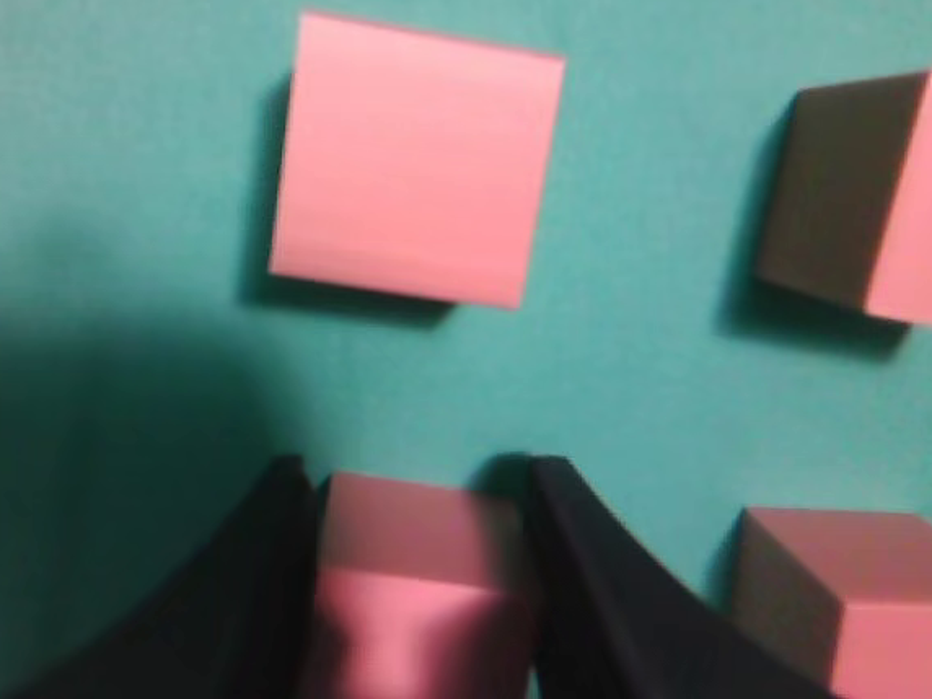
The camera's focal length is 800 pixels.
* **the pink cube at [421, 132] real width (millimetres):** 29
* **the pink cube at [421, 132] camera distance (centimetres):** 9.0
